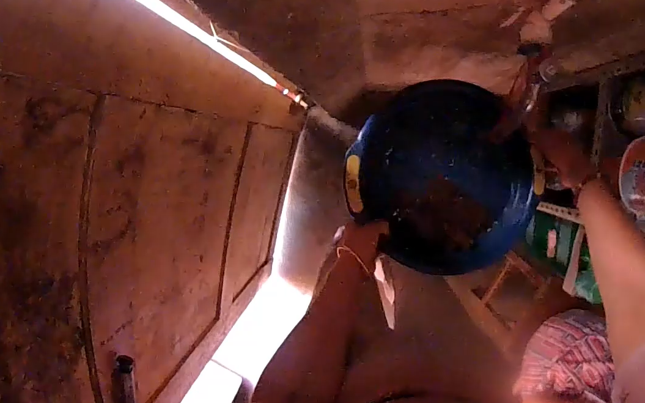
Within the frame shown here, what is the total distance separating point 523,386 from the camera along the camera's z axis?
732mm

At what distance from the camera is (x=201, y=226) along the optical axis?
0.621 metres

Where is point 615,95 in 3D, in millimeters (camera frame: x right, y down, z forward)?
(530, -190, 519)

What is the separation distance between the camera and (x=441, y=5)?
39.8cm

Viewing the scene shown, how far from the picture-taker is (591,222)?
0.365 meters

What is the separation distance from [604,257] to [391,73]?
65.4 cm

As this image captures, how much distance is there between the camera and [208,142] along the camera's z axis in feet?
1.837

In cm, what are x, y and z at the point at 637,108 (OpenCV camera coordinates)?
(52.0, -14.8, 45.3)

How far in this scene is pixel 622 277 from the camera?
11.19 inches

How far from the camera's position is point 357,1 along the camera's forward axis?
1.310 feet

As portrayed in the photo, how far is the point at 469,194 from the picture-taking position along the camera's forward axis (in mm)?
616

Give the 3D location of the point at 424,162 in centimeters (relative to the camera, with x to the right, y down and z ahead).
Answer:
(17.2, -6.6, 62.1)

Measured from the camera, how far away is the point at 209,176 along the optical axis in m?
0.601
